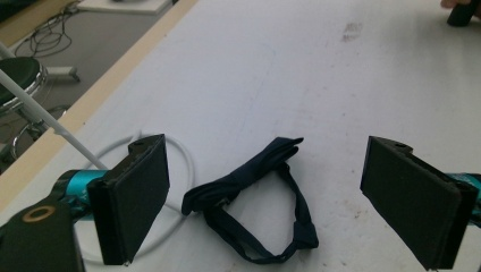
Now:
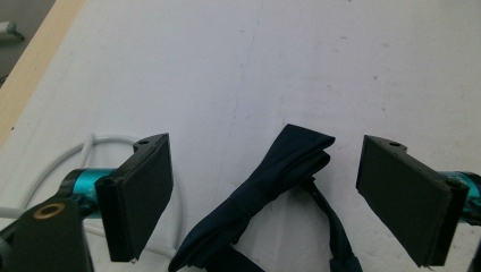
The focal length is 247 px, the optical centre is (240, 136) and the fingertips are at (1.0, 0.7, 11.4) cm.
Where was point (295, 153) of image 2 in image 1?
[276, 147]
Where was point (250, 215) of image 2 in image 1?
[242, 186]
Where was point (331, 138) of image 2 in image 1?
[301, 139]
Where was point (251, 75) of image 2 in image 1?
[257, 105]
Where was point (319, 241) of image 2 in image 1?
[289, 214]
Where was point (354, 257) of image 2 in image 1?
[312, 224]
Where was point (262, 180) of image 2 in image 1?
[252, 164]
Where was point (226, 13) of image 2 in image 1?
[246, 65]
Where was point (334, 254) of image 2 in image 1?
[297, 218]
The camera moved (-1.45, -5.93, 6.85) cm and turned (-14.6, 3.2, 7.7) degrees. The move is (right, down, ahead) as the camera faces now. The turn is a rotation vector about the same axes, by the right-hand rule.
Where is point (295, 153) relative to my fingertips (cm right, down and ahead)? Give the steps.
Match in image 1: (276, 147)
Lens distortion: small
Without the rotation = (276, 147) rotated by (14.6, -3.2, -7.7) degrees = (260, 79)
Parallax in y = 79 - 153 = -74 px
Pixels from centre = 79 - 136 = -57 px
Depth = (focal length * move down - pixels from centre * move ahead) / parallax = (247 * (-5.93) - (-57) * 6.85) / (-74) = (-1464.71 - (-390.45)) / (-74) = -1074.26 / (-74) = 14.5 cm
Right of the camera = (x - centre x) * depth / focal length = (295 - 240) * 14.5 / 247 = 3.2 cm
Down from the camera = (y - centre y) * depth / focal length = (153 - 136) * 14.5 / 247 = 1.0 cm
Offset = (right, down, depth) - fingertips = (3.2, 1.0, 14.5) - (1.0, 0.7, 11.4) = (2.2, 0.3, 3.1) cm
Between the fingers? no
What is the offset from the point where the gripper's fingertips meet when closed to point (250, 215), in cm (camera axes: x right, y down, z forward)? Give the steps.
Match in image 1: (242, 186)
Lens distortion: small
Without the rotation = (242, 186) rotated by (14.6, -3.2, -7.7) degrees = (231, 123)
Parallax in y = 123 - 215 = -92 px
Pixels from centre = 123 - 136 = -13 px
Depth = (focal length * move down - pixels from centre * move ahead) / parallax = (247 * (-5.93) - (-13) * 6.85) / (-92) = (-1464.71 - (-89.05)) / (-92) = -1375.66 / (-92) = 15.0 cm
Right of the camera = (x - centre x) * depth / focal length = (250 - 240) * 15.0 / 247 = 0.6 cm
Down from the camera = (y - centre y) * depth / focal length = (215 - 136) * 15.0 / 247 = 4.8 cm
Offset = (right, down, depth) - fingertips = (0.6, 4.8, 15.0) - (1.0, 0.7, 11.4) = (-0.4, 4.1, 3.6) cm
Between the fingers? no
